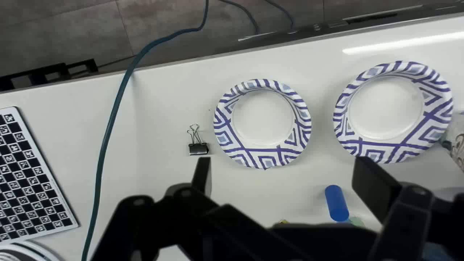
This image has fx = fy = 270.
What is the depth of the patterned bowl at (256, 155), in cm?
41.8
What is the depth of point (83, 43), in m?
1.312
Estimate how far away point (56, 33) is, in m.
1.305
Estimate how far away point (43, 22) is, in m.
1.289
